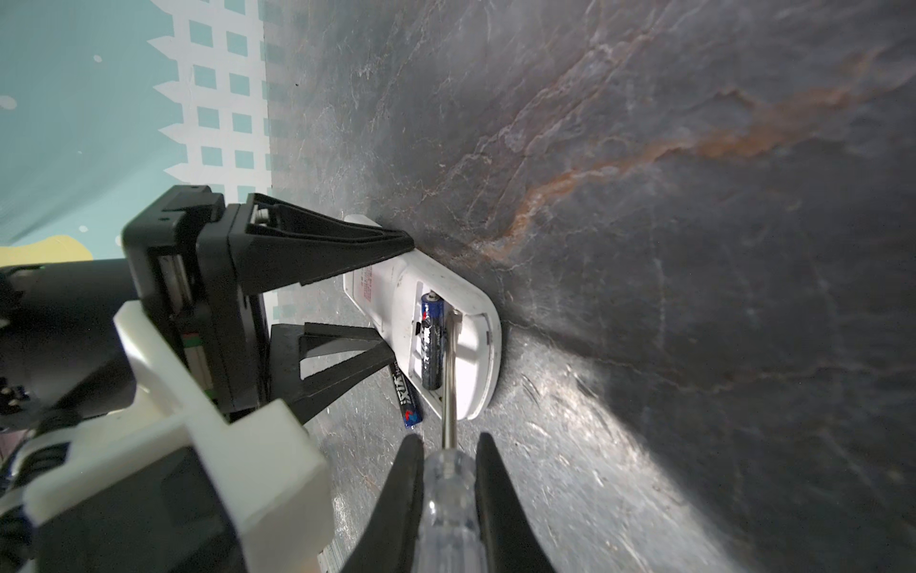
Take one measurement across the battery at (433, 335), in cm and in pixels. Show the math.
Physical span ≈ 4.5 cm
Edge pixels: (433, 292), (433, 389)
Span in the image = 389 − 292 = 97 px
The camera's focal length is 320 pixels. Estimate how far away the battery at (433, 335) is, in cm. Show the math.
Distance = focal length × physical span / span in the image = 320 × 4.5 / 97 = 14.8 cm
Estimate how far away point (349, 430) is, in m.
0.308
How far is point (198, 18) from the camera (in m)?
0.525
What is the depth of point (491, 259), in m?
0.131
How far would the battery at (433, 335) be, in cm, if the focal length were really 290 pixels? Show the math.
Distance = focal length × physical span / span in the image = 290 × 4.5 / 97 = 13.5 cm
